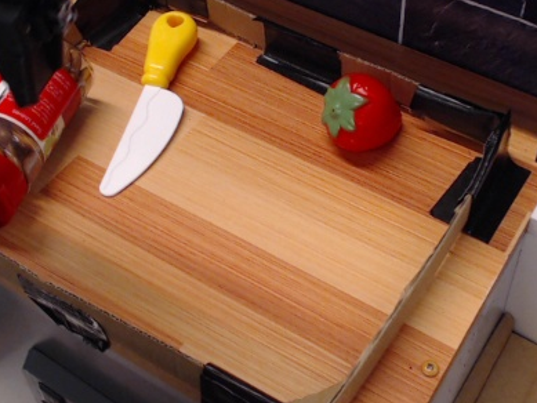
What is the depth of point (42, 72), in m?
0.332
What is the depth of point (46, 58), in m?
0.333
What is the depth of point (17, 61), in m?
0.306
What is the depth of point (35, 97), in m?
0.324
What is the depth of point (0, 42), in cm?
30.0
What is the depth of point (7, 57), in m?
0.306
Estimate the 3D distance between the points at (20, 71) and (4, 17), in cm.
2.6
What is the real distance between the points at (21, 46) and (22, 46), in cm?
0.0
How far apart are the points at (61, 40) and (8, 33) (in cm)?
3.4
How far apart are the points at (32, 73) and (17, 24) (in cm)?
2.6
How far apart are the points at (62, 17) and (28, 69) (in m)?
0.026
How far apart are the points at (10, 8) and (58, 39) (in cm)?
3.7
